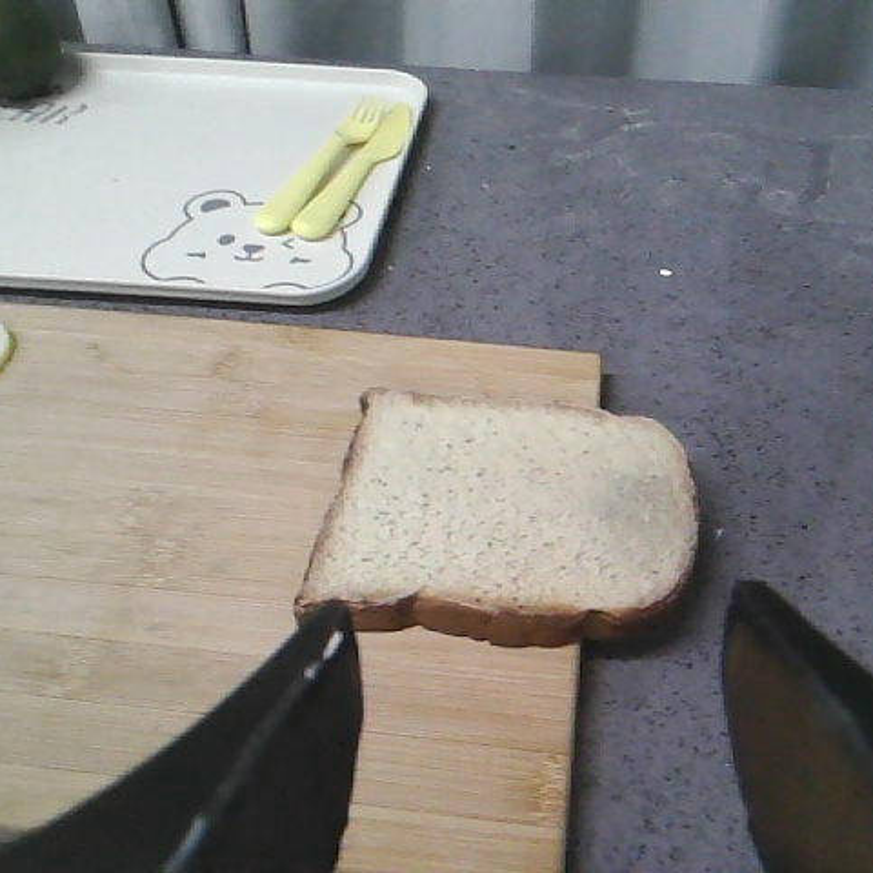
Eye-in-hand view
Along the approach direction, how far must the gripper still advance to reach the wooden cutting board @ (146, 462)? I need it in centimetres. Approx. 24.0 centimetres.
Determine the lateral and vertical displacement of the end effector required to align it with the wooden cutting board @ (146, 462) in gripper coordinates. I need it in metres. You'd move 0.162 metres to the left and 0.077 metres down.
